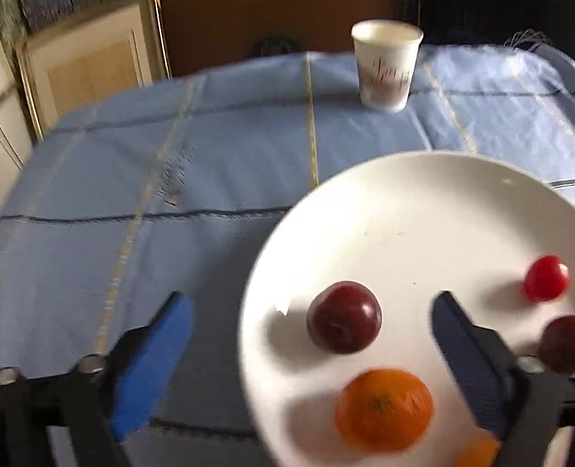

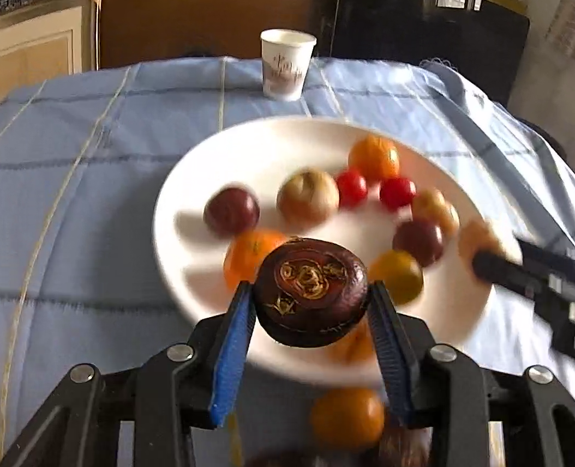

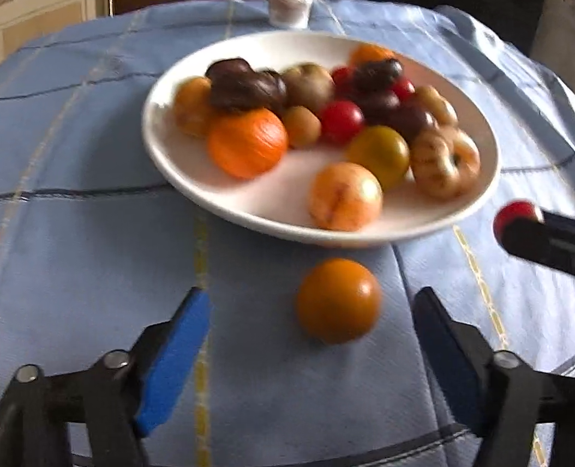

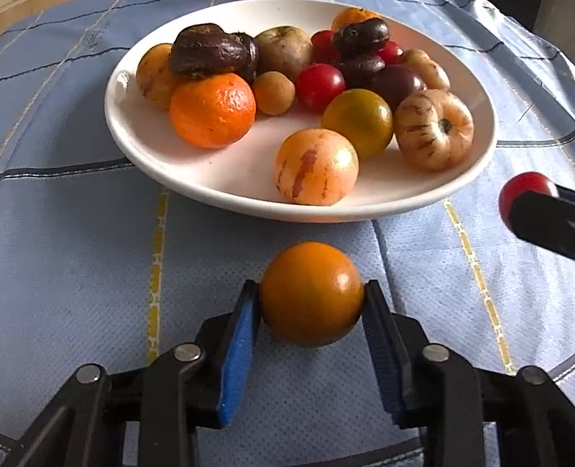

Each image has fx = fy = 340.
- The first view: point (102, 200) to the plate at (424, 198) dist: 29.6 cm.
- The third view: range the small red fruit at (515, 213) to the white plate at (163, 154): 18.4 cm.
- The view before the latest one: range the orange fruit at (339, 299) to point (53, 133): 28.0 cm.
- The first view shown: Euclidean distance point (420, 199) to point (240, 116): 22.3 cm.
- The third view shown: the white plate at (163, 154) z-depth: 17.8 cm.
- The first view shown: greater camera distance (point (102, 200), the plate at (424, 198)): Point (102, 200).
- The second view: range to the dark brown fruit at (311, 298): 11.1 cm.
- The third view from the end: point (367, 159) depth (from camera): 28.3 cm.
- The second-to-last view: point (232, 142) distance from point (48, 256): 13.7 cm.
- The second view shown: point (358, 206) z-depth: 28.7 cm.
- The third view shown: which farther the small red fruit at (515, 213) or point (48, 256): Point (48, 256).
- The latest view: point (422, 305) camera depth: 14.6 cm.
